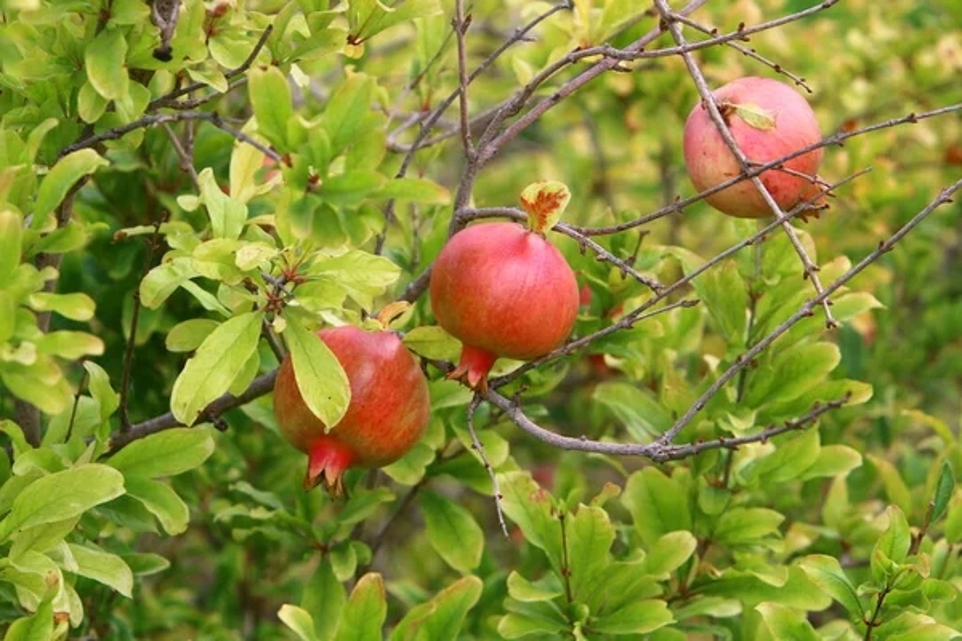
<question>What's the physical length of the green leaf at pixel (x=215, y=366)?</question>
<answer>0.069 m.</answer>
<question>What's the actual width across the green leaf at pixel (x=215, y=366)?</question>
<answer>0.024 m.</answer>
<question>How wide does the hand have to open to take the ripe red pomegranate at pixel (x=367, y=411)?</question>
<answer>0.082 m.</answer>
<question>Width of the thin twig at pixel (x=661, y=294) please.</question>
<answer>0.004 m.</answer>
<question>How far away from the viewer does the ripe red pomegranate at pixel (x=367, y=411) sit?</question>
<answer>0.963 m.</answer>
